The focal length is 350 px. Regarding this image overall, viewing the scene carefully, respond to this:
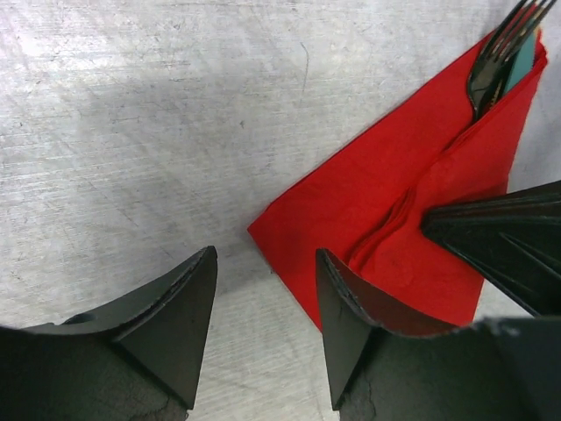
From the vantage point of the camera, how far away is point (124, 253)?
0.478 ft

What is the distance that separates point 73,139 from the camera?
0.417ft

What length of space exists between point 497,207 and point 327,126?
96mm

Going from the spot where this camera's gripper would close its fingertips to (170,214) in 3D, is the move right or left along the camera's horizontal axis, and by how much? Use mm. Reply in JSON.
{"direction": "left", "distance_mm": 42}

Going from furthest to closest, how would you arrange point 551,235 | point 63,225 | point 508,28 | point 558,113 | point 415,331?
1. point 558,113
2. point 508,28
3. point 551,235
4. point 63,225
5. point 415,331

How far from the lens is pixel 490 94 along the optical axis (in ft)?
0.615

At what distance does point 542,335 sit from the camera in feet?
0.104

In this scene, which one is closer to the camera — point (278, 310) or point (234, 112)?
point (234, 112)

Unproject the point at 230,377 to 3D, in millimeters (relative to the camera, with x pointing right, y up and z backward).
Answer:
(-26, -88, -185)

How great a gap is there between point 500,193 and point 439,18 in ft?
0.344

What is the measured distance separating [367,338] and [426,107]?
0.153 meters

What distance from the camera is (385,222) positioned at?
0.192 m

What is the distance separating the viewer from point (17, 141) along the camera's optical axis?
0.397 ft

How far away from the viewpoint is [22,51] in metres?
0.114

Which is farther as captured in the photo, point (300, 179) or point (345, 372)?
point (300, 179)

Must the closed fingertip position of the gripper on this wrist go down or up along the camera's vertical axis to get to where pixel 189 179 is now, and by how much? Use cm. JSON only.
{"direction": "up", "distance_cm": 3.2}

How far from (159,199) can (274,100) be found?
0.065 m

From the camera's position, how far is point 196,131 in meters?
0.142

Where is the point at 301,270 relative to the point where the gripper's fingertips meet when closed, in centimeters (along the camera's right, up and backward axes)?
(1.7, -1.2, -2.9)

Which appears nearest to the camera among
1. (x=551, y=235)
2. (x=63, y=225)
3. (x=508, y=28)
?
(x=63, y=225)

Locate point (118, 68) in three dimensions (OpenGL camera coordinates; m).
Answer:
(-0.059, 0.054, -0.126)

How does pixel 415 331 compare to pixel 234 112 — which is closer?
pixel 415 331

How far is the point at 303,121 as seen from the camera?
0.158 m

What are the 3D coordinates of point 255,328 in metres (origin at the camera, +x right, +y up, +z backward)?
(-0.012, -0.060, -0.182)

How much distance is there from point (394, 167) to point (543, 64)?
4.22 inches

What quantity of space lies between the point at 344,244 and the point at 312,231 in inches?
0.84

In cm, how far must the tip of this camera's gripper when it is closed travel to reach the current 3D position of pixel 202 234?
3.1
